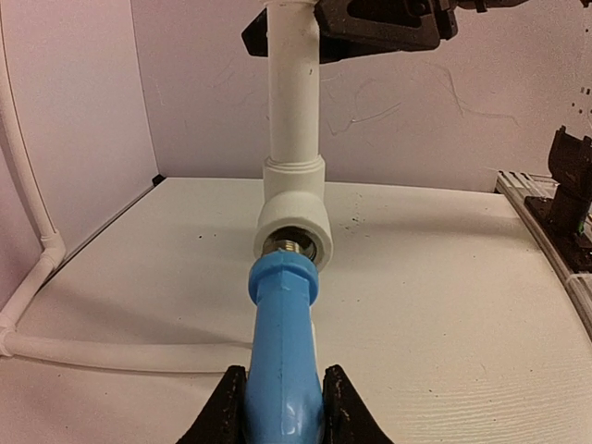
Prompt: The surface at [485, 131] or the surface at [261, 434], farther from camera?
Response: surface at [485, 131]

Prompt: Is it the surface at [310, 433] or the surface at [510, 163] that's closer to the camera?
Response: surface at [310, 433]

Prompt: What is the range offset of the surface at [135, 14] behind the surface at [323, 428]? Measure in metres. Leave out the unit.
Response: 0.451

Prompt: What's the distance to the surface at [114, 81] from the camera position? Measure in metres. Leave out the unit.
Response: 0.516

